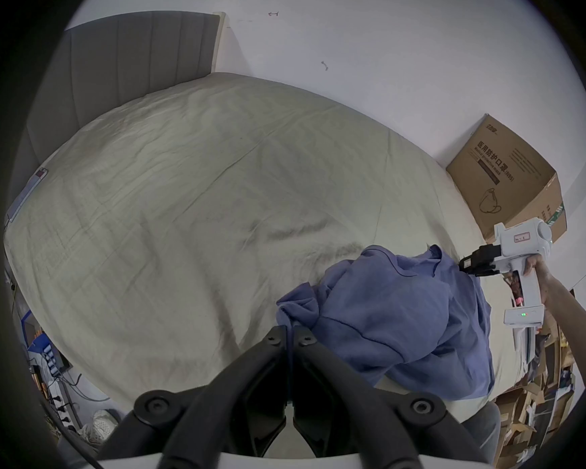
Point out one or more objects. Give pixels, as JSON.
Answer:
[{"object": "shirt", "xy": [385, 314]}, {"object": "large cardboard box", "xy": [512, 182]}, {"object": "grey padded headboard", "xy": [135, 72]}]

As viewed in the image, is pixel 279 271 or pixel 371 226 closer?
pixel 279 271

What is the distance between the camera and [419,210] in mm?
396

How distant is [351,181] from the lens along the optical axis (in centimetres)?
35.7

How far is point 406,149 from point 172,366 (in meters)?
0.97

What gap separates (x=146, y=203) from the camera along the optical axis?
0.20m

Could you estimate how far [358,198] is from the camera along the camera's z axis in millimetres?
331

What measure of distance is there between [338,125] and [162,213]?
0.57 metres

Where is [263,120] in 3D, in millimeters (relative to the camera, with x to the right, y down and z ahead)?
(-73, -285, 418)

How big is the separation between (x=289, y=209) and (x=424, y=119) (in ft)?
3.50

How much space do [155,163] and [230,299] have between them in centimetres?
25.2

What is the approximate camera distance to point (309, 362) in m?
0.07

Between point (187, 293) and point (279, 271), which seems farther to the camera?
point (279, 271)

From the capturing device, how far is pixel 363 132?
59.6 centimetres

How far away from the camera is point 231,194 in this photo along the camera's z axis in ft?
0.81

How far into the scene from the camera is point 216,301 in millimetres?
164

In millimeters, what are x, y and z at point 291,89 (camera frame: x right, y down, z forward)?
(-2, -679, 732)

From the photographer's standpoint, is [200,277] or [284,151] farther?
[284,151]
